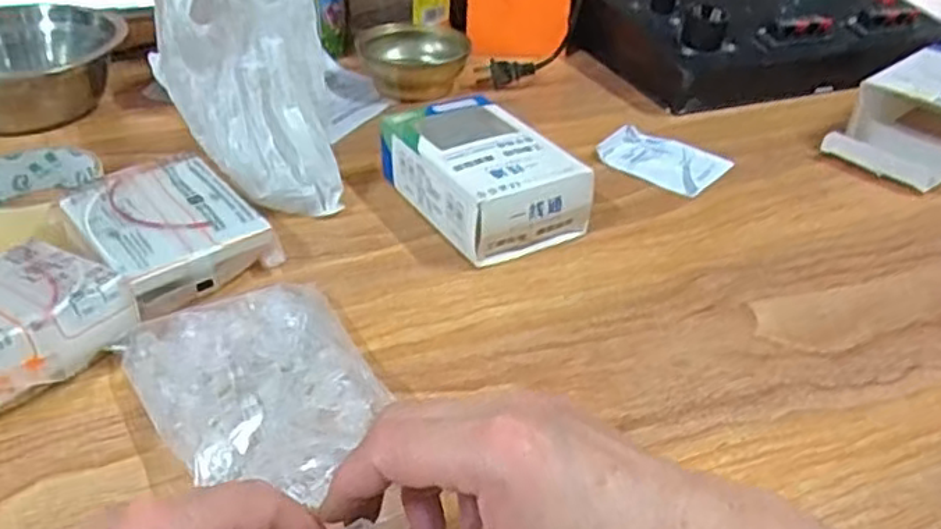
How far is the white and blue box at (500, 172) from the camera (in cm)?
52.6
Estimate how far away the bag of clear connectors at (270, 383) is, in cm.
37.8
